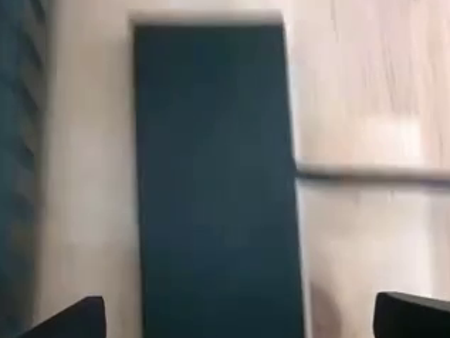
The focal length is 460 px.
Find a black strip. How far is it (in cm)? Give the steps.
Position in the image: (219, 244)
Edges: (141, 259), (298, 251)
Size in the image = √((298 - 141)² + (259 - 251)²) = 157 px
True size ≈ 4.8 cm
Depth = focal length × true size / size in the image = 460 × 4.8 / 157 = 14.1 cm
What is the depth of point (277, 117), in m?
0.147
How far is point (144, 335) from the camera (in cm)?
13.9
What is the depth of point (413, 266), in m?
0.158
